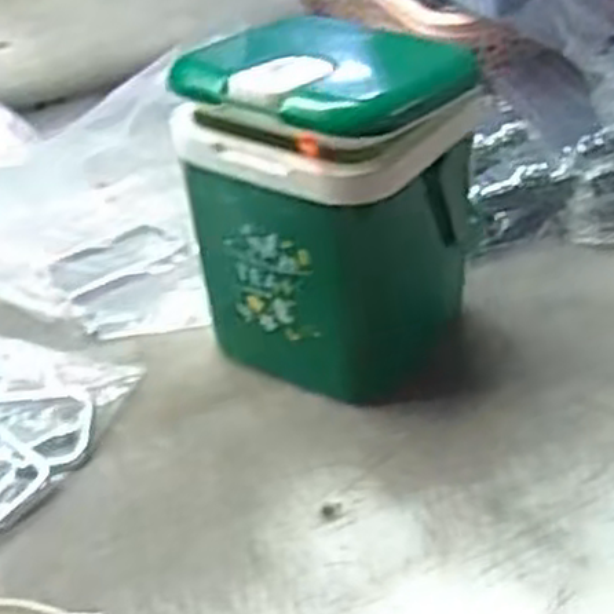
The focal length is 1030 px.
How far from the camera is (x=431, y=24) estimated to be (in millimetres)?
700

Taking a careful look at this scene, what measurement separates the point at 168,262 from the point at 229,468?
7.45 inches

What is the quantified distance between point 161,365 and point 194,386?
2.9cm

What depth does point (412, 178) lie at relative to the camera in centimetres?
45.6

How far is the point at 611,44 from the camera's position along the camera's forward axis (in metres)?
0.622

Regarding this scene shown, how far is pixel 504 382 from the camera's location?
52.1cm

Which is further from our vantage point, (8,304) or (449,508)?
(8,304)

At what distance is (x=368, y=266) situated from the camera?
18.64 inches

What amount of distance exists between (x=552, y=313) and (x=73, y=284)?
275mm

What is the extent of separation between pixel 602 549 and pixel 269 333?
190 millimetres

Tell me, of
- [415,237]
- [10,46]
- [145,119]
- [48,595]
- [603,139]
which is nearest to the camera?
[48,595]

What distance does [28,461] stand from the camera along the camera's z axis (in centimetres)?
49.3

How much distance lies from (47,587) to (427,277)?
0.742ft

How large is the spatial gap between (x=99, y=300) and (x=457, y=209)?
21.8 centimetres

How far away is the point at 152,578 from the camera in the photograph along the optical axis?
43.9cm

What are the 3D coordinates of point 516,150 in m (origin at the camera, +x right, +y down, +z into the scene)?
(0.129, -0.096, 0.630)

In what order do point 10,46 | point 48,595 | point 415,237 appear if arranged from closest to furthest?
point 48,595 → point 415,237 → point 10,46

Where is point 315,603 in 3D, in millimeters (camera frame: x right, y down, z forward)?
(4, 123, 419)

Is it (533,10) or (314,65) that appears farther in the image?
(533,10)

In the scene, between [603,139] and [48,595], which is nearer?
[48,595]

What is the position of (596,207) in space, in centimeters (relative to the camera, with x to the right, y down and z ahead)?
(17.5, -6.0, 61.6)

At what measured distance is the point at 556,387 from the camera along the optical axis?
0.515 meters

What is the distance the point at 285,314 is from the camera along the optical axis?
50.2 centimetres
